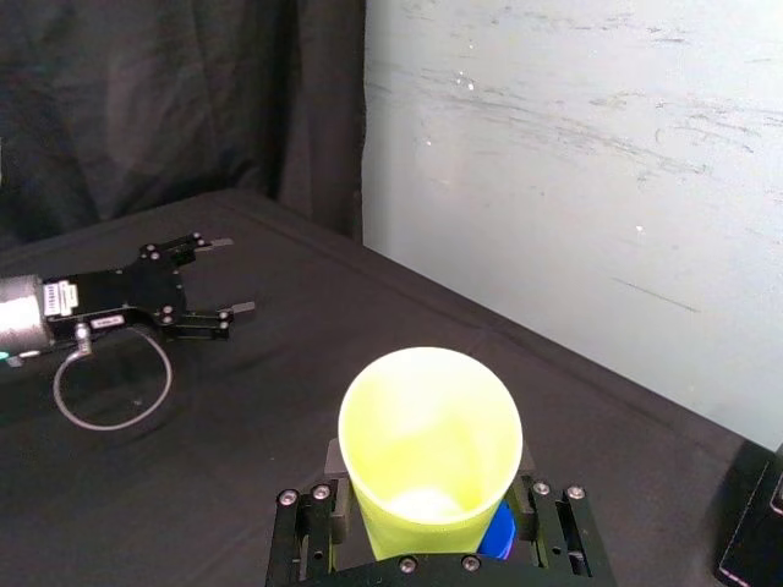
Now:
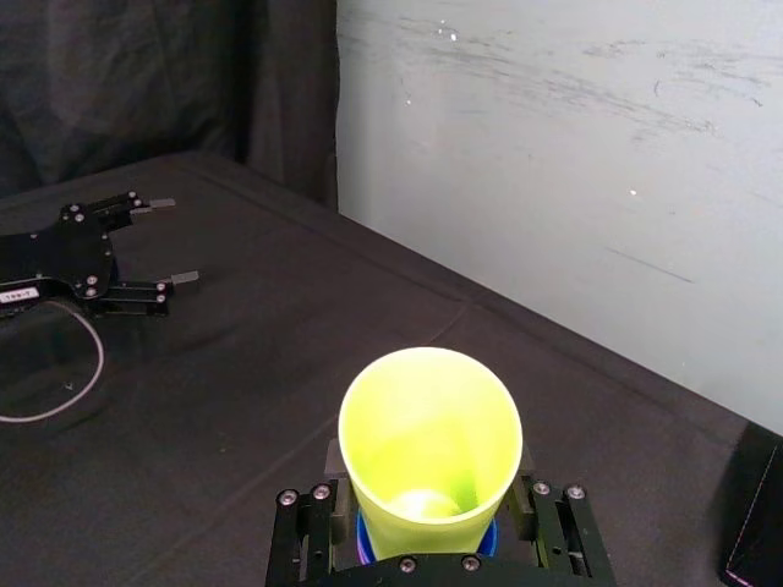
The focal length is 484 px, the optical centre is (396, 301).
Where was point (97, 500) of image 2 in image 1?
[167, 500]
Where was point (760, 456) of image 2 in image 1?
[753, 471]
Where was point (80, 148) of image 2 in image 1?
[133, 189]
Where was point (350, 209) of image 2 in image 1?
[374, 242]
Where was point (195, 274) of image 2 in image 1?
[252, 304]
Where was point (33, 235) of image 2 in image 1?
[119, 271]
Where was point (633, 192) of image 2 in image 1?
[639, 228]
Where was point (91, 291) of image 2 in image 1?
[167, 319]
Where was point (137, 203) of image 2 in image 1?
[201, 243]
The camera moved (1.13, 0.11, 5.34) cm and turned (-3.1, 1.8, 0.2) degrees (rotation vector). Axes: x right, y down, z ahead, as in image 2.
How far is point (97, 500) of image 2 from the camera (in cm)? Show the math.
In image 1: (167, 500)
Lens distortion: small
With the camera's turn undone = (167, 500) rotated by (3.1, -1.8, -0.2) degrees = (154, 474)
Disparity in x = 154 - 97 = 57 px
Pixels from centre = 154 - 396 = -242 px
Depth = (focal length · move right - pixels from centre · move ahead) / disparity = (484 · 1.13 - (-242) · 5.34) / 57 = (546.92 - (-1292.28)) / 57 = 1839.2 / 57 = 32.3 cm
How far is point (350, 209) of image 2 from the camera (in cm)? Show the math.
In image 1: (374, 242)
Lens distortion: small
With the camera's turn undone = (374, 242) rotated by (3.1, -1.8, -0.2) degrees = (358, 215)
Disparity in x = 358 - 350 = 8 px, too small to triangulate
Depth ≈ 106.7 cm
